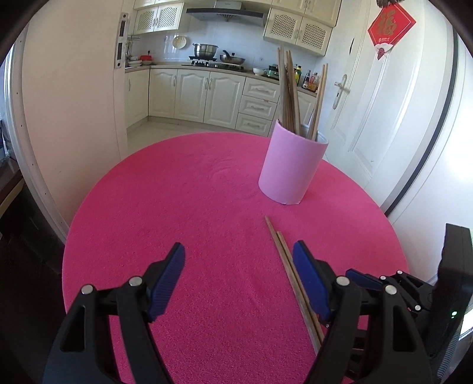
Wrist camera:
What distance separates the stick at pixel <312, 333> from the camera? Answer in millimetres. Looks like 133 mm.
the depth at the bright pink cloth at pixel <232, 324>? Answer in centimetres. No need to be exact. It's roughly 14 cm from the lens.
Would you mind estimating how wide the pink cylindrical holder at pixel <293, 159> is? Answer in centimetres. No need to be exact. 8 cm
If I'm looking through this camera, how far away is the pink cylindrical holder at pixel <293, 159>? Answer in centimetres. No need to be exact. That's 23 cm.
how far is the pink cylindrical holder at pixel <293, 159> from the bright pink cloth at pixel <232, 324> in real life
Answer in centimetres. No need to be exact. My estimate is 20 cm.
